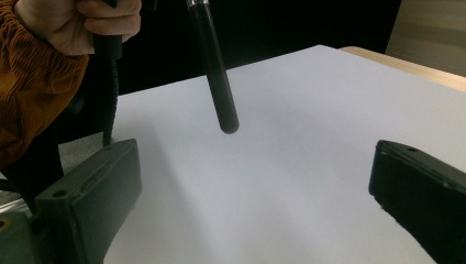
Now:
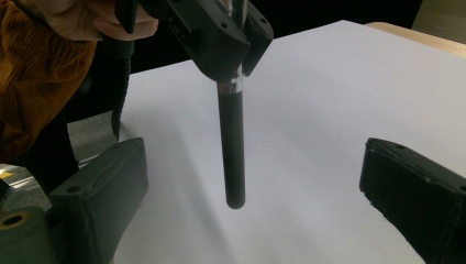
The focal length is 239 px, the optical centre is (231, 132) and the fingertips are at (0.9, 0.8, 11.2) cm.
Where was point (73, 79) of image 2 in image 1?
[66, 92]
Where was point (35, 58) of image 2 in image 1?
[37, 71]
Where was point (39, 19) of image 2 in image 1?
[42, 38]
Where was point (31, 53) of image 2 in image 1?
[33, 67]
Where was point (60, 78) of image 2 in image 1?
[56, 90]
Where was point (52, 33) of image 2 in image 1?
[52, 50]
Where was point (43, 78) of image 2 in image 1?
[42, 89]
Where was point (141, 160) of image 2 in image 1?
[134, 162]
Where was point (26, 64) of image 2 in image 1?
[29, 76]
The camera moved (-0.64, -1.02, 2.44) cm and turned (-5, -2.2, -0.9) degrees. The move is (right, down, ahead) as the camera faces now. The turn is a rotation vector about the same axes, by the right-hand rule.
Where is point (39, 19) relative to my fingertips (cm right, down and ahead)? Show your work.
Same point in image 1: (42, 38)
Lens distortion: small, but the point shifts too little to triangulate reliably
Depth by eye ~ 18.6 cm
Right of the camera ~ -15.2 cm
Down from the camera ~ -8.9 cm
Offset = (right, down, depth) - fingertips = (-15.2, -8.9, 18.6) - (0.9, 0.8, 11.2) = (-16.1, -9.7, 7.4) cm
If I closed now, would that point be between the fingertips? no
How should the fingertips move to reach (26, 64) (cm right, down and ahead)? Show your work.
Same point in image 1: (29, 76)
Lens distortion: small
Without the rotation = (29, 76) rotated by (5, 2.2, 0.9) degrees = (41, 53)
Shift in x = 41 - 26 = 15 px
Pixels from centre = 41 - 231 = -190 px
Depth = (focal length * move right - pixels from centre * move ahead) / shift = (239 * (-0.64) - (-190) * 2.44) / 15 = (-152.96 - (-463.6)) / 15 = 310.64 / 15 = 20.7 cm
Right of the camera = (x - centre x) * depth / focal length = (26 - 231) * 20.7 / 239 = -17.8 cm
Down from the camera = (y - centre y) * depth / focal length = (64 - 132) * 20.7 / 239 = -5.9 cm
Offset = (right, down, depth) - fingertips = (-17.8, -5.9, 20.7) - (0.9, 0.8, 11.2) = (-18.7, -6.7, 9.5) cm
If I closed now, would that point be between the fingertips? no
